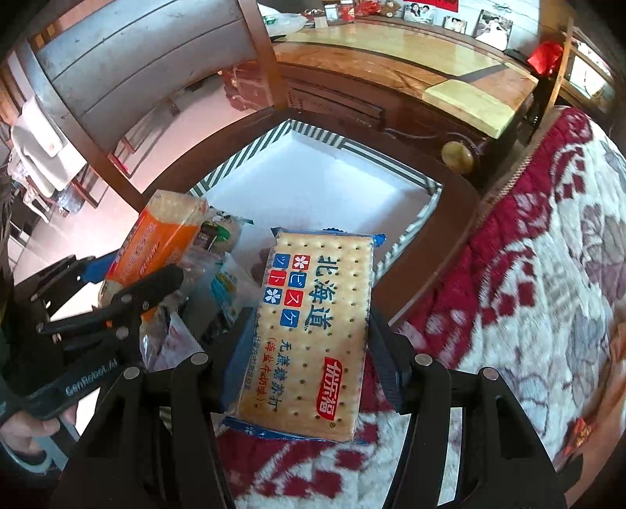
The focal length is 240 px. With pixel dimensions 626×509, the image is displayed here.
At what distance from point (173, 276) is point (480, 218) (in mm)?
334

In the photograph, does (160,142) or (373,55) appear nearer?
(373,55)

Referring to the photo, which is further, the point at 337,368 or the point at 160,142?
the point at 160,142

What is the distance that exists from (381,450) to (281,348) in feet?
0.476

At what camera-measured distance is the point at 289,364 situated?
103mm

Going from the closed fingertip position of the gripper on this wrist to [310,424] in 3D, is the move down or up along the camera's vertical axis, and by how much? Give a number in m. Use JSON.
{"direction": "down", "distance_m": 0.037}

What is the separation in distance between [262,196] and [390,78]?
1.268 feet

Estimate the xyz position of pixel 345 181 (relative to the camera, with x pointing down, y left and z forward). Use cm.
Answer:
(-8.6, -4.1, 26.7)

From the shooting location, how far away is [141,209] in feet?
1.099

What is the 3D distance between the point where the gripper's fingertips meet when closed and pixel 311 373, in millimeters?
34

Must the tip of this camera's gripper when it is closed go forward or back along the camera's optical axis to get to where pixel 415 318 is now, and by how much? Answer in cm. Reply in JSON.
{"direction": "forward", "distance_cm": 7.6}

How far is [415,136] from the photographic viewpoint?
48.1 cm

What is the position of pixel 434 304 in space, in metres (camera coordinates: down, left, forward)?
(0.047, -0.121, 0.208)

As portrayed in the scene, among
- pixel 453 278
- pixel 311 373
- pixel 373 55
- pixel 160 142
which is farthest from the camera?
pixel 160 142

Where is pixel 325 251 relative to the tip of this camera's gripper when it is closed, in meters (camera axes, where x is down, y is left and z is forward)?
(-0.039, -0.007, 0.001)

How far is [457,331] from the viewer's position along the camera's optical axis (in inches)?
7.24

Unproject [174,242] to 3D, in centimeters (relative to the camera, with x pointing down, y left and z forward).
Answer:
(-0.9, 8.9, 14.1)

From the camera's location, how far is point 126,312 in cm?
10.0

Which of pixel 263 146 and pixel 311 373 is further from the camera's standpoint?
pixel 263 146

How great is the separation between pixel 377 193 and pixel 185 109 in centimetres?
204.0

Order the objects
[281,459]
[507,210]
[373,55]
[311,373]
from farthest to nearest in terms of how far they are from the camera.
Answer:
[373,55], [507,210], [281,459], [311,373]

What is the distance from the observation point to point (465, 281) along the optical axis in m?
0.209

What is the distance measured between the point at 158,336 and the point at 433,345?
0.243 meters

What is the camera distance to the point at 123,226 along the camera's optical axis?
3.310 feet

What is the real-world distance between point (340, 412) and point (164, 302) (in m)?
0.173

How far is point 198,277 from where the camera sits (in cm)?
19.5

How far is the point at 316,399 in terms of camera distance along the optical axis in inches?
3.66
